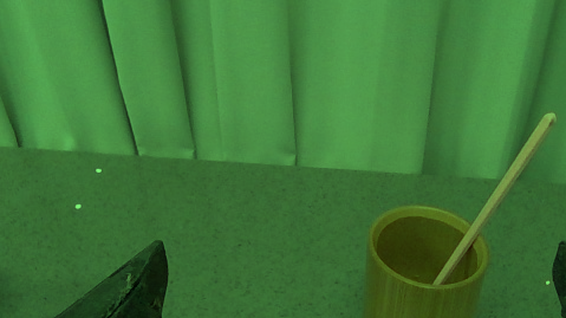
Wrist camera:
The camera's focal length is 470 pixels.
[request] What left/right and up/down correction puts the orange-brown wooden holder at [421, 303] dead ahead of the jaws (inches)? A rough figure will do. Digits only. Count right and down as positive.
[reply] (+2, +7)
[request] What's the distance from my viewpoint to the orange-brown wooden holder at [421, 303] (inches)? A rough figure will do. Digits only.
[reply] 12
